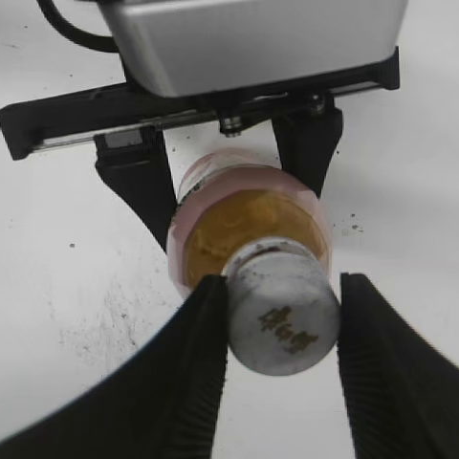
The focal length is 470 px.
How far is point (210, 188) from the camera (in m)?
0.160
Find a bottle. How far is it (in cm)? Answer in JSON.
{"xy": [248, 224], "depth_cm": 14.6}
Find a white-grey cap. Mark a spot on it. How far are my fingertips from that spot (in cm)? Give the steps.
Where the fingertips would meet: pixel (285, 310), depth ≈ 12.1 cm
White-grey cap: pixel (284, 310), depth ≈ 10.4 cm
Forward = object depth - fingertip depth = 10.4 - 12.1 = -1.7 cm
Right of the fingertips ≈ 0.0 cm
Down from the fingertips ≈ -0.4 cm
Total distance = √(forward² + right² + down²) = √((-1.7)² + 0.0² + (-0.4)²) = 1.7 cm
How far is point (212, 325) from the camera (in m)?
0.097
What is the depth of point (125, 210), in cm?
32.0
